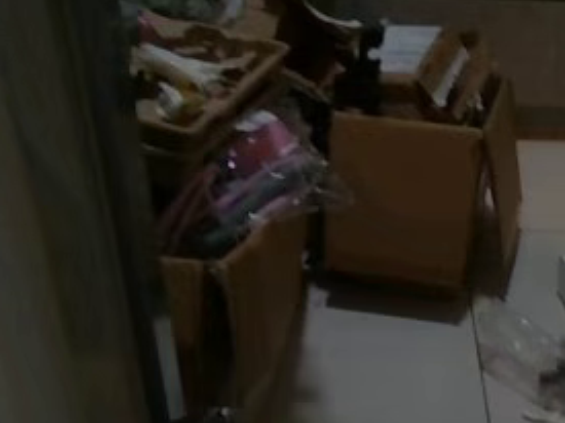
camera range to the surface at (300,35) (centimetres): 123
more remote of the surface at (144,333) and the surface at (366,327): surface at (366,327)
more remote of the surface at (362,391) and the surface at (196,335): surface at (362,391)
